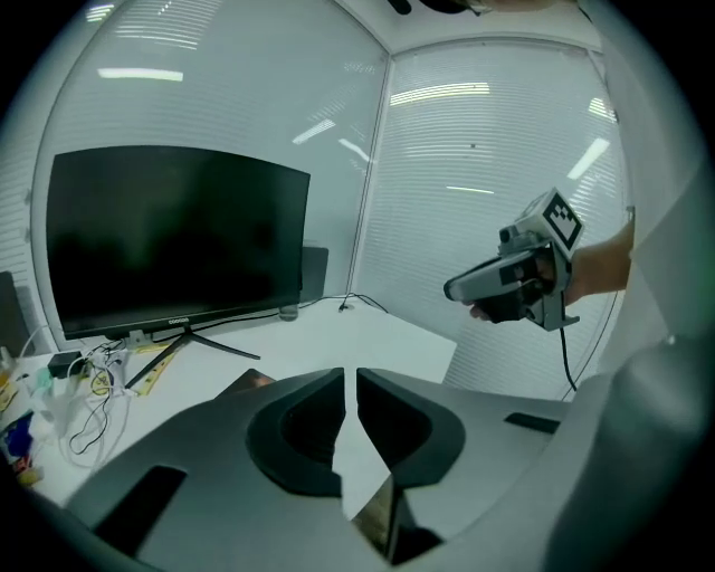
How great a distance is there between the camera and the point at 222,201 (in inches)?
10.53

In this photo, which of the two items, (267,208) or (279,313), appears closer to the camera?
(267,208)

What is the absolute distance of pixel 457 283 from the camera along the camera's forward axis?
177 mm

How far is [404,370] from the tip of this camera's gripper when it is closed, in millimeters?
377

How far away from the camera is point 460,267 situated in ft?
1.987

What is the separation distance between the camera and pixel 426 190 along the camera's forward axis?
2.126 ft

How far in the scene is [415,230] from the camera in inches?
27.82

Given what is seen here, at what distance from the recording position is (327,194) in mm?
668

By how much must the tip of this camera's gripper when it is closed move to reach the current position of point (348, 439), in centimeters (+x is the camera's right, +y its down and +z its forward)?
(-2.3, 20.6, 11.6)

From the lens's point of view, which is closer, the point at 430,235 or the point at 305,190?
the point at 305,190

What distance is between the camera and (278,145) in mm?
442

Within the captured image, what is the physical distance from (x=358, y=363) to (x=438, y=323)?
443 mm

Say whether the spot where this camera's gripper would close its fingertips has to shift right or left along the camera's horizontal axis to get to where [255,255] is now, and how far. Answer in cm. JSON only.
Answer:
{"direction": "left", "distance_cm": 24.1}

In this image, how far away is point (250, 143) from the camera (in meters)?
0.377

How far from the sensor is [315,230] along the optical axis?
68.3 centimetres

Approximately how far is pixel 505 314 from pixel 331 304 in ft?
2.192

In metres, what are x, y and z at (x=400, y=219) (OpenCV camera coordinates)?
(0.204, -0.313, 0.743)

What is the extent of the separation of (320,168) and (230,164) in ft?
1.399

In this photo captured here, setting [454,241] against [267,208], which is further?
[454,241]

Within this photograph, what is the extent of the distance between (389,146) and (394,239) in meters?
0.502

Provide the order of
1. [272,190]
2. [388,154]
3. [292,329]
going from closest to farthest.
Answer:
[272,190] → [292,329] → [388,154]

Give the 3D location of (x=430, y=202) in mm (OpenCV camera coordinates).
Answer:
(316, -358, 645)

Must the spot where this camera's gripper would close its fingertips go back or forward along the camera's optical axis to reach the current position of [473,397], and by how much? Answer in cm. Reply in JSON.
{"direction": "back", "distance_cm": 5.4}

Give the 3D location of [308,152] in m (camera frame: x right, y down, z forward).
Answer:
(-0.183, -0.513, 0.532)

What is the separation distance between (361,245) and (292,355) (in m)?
0.663

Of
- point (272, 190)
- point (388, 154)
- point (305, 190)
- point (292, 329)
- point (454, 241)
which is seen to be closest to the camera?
point (272, 190)

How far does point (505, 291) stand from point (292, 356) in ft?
1.475
